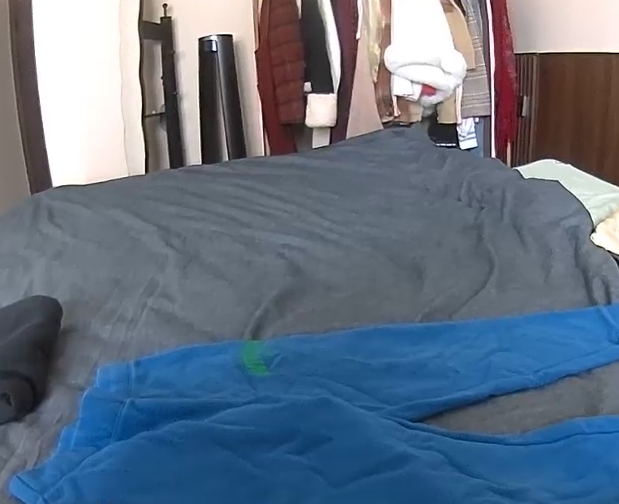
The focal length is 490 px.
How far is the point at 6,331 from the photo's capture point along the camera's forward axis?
52.3 centimetres

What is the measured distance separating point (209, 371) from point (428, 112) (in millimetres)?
1494

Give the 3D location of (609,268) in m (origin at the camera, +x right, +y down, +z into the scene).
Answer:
(0.445, 0.004, 0.641)

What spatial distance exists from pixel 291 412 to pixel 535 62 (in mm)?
1688

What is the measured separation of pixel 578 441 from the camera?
1.140ft

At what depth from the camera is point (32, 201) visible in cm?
152.8

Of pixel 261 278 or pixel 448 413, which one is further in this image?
pixel 261 278

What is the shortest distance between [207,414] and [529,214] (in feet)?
2.315

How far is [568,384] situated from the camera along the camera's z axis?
1.439ft

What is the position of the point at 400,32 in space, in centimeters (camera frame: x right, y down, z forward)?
(28.9, -76.1, 154.1)

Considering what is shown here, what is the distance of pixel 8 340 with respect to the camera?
0.493m

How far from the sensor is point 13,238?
45.05 inches

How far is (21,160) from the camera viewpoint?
3.251 m

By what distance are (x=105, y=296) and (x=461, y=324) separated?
1.708 feet

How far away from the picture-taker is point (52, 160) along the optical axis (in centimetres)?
200.7

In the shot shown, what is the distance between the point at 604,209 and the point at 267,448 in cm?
79.2

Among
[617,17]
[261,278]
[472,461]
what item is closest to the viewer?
[472,461]

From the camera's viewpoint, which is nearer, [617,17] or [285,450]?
[285,450]

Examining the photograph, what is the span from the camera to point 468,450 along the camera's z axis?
1.154 ft

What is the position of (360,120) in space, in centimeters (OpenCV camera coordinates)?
(17.7, -48.4, 174.1)

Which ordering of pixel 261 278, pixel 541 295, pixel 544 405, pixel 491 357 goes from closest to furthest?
pixel 544 405 < pixel 491 357 < pixel 541 295 < pixel 261 278

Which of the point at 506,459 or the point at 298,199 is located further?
the point at 298,199

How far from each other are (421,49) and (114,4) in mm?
1236
